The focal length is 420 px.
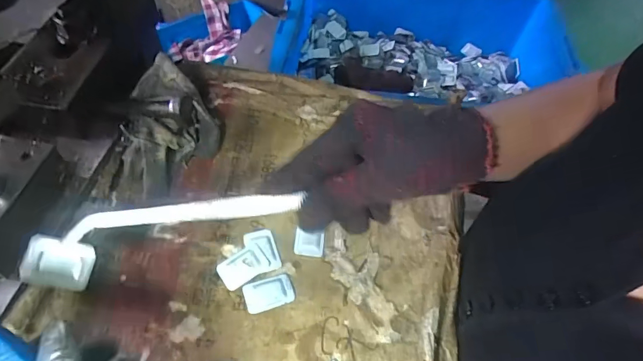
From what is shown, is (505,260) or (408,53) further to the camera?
(408,53)

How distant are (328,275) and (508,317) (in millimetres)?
159

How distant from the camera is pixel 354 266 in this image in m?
0.376

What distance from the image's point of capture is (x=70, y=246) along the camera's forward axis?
282 millimetres

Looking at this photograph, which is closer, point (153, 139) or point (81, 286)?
point (81, 286)

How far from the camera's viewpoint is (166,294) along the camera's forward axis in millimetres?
340

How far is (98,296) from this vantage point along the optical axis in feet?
1.098

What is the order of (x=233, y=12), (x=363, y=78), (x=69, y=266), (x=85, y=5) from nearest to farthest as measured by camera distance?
(x=69, y=266), (x=85, y=5), (x=363, y=78), (x=233, y=12)

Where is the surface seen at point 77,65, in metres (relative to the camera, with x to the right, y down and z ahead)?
(-0.233, -0.110, 0.396)

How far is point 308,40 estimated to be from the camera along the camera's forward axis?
2.635 ft

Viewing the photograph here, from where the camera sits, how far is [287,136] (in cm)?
45.6

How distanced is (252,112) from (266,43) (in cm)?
59.0

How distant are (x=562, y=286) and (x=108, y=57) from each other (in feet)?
1.826

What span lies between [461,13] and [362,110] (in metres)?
0.682

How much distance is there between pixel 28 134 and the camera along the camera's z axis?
1.295 ft

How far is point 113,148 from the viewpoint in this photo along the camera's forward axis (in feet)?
1.301

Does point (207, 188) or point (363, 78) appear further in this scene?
point (363, 78)

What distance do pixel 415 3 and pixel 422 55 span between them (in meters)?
0.101

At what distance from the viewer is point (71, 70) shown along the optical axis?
15.42 inches

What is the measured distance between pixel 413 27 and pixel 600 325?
77.7cm

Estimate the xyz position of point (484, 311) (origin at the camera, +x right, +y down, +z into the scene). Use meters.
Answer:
(0.106, 0.085, 0.269)

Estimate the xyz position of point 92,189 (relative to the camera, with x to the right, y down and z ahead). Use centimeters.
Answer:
(-20.7, 0.8, 37.6)

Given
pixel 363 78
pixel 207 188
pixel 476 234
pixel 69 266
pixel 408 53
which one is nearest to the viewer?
pixel 69 266
